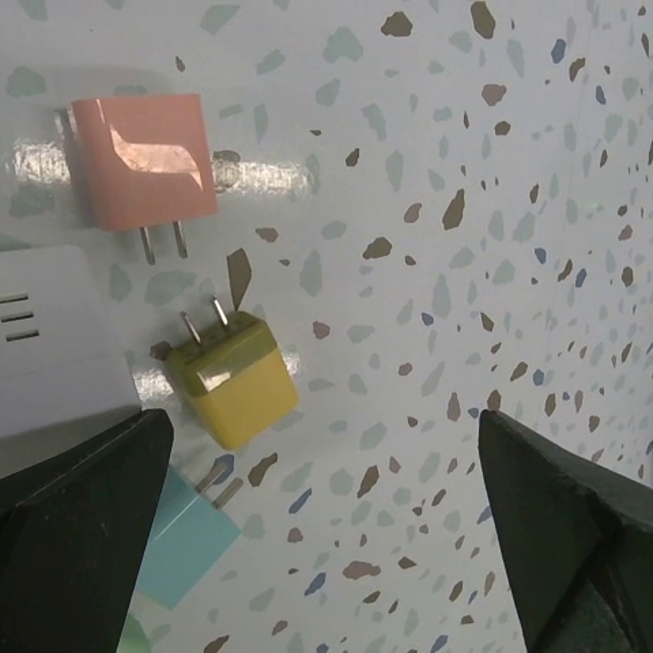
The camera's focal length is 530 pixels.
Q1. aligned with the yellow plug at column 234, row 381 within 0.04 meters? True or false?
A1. False.

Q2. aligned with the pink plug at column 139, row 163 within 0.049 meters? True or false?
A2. False.

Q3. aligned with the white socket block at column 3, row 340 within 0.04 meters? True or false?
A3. False.

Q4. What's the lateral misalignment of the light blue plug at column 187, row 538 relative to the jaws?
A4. 0.060 meters left.

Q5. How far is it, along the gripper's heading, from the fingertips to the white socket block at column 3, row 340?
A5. 0.006 meters.

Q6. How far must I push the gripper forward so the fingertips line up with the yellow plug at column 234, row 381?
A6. 0.047 meters.

